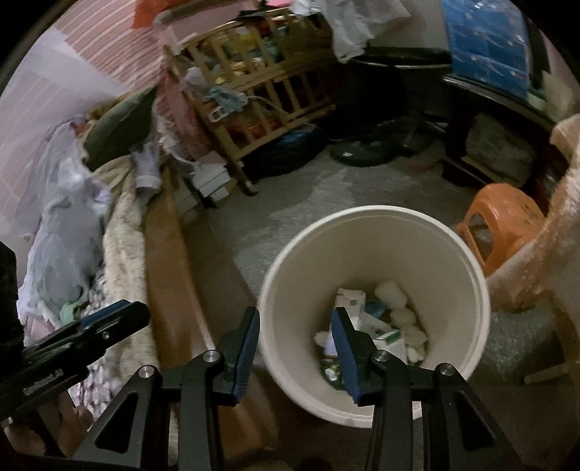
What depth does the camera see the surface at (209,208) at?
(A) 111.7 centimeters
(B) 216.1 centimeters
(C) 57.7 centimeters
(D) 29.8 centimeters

A

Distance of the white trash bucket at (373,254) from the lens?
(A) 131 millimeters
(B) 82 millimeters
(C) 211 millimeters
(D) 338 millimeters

D

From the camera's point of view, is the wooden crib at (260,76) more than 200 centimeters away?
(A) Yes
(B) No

B

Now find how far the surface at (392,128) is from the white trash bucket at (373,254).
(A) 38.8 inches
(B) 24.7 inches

A

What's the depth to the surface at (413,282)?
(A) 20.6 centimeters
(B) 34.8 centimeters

B

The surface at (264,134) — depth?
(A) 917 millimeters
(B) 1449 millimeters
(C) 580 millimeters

A

